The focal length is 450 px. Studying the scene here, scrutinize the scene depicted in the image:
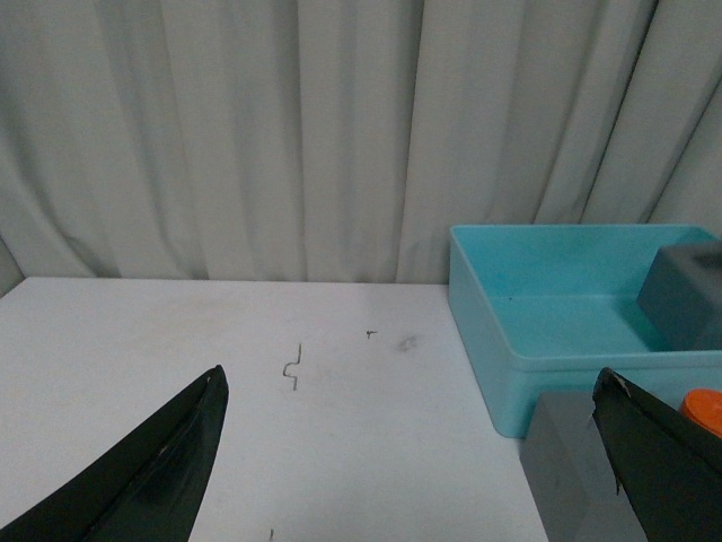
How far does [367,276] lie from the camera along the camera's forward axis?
60.0 centimetres

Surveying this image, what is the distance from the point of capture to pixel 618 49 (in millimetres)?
434

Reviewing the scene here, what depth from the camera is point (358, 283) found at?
1.999 ft

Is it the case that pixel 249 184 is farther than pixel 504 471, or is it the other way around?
pixel 249 184

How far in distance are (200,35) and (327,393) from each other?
1.180 feet

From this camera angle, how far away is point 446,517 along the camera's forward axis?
330 millimetres

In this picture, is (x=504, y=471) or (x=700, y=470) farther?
(x=504, y=471)

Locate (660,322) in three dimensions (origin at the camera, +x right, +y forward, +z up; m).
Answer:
(0.311, 0.463, -0.047)

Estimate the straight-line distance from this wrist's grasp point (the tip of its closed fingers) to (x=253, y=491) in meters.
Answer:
0.297

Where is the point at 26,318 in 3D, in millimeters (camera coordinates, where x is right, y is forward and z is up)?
(-397, 530, -49)

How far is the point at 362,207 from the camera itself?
1.754 ft

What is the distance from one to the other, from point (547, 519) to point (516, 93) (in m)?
0.395

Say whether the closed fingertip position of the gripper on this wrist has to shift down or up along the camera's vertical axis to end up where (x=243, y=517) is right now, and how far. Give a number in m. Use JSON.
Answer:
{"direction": "down", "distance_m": 0.154}

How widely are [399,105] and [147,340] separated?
376mm

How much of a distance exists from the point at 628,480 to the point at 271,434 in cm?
34.6

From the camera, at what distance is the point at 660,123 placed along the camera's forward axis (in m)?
0.476

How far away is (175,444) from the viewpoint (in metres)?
0.076

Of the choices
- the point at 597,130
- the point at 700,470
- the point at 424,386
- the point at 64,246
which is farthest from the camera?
the point at 64,246

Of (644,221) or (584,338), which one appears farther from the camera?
(644,221)

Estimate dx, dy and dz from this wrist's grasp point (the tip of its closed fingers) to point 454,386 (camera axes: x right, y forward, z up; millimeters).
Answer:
(84, 345, -87)

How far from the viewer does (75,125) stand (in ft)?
1.540

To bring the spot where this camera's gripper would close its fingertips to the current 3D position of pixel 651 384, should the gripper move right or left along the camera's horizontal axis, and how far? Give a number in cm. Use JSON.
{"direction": "right", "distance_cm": 22.1}

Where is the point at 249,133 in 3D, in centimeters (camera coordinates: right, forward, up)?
(-11.9, 48.2, 15.4)

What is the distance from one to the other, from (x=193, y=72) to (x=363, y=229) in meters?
0.249

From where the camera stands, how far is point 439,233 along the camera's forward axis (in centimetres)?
55.3

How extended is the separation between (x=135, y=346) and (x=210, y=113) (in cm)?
26.3

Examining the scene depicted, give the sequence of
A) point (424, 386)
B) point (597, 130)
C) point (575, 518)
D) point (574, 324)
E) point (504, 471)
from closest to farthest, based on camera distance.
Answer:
point (575, 518), point (504, 471), point (424, 386), point (597, 130), point (574, 324)
